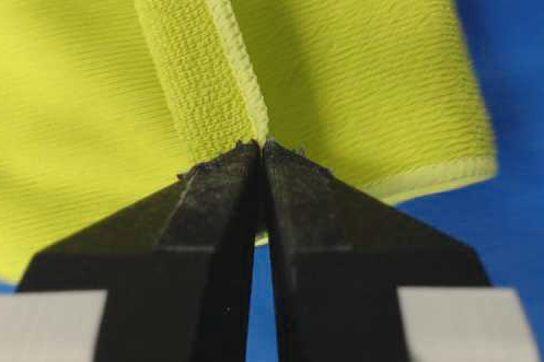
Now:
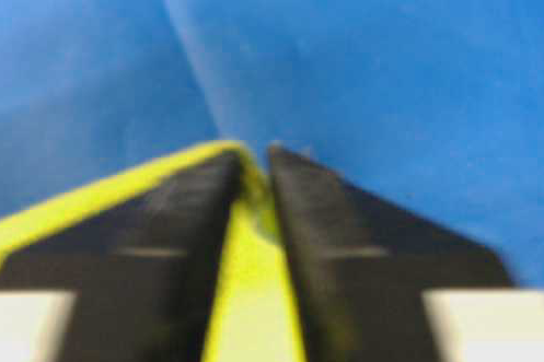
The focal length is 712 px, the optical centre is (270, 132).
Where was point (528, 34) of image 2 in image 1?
out of view
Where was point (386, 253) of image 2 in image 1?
on the gripper
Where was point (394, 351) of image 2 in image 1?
on the gripper
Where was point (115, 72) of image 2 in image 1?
out of view
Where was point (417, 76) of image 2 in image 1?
out of view
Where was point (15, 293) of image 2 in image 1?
on the gripper
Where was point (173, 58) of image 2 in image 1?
out of view
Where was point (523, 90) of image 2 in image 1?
out of view
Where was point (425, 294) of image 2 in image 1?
on the gripper
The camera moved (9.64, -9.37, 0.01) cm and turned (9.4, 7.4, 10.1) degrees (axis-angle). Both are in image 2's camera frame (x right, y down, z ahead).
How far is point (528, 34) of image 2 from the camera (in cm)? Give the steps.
Same point in image 1: out of view, so can't triangulate
Depth ≈ 25.8 cm
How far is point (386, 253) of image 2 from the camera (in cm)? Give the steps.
Same point in image 1: it moves with the camera, so can't triangulate
Depth ≈ 8.6 cm
